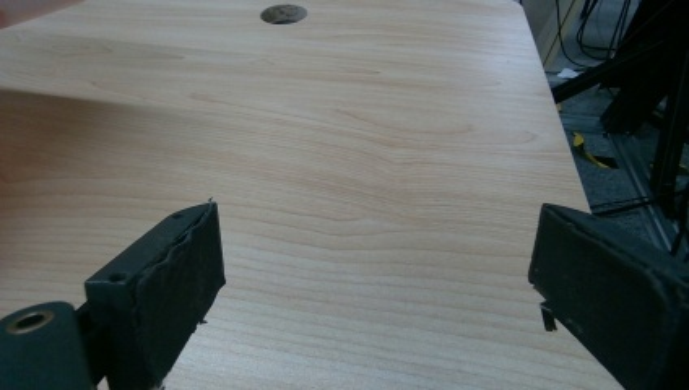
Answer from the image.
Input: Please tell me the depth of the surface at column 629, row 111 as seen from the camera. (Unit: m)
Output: The camera is 1.331 m from the surface at column 629, row 111.
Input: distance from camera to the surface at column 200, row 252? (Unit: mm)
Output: It's roughly 82 mm from the lens.
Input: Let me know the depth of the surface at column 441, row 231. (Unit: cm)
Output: Estimated at 20.1 cm.
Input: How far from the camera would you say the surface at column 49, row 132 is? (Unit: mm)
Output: It's 259 mm away.
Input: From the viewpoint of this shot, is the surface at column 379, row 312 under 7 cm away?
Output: no
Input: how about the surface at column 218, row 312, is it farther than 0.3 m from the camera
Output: no
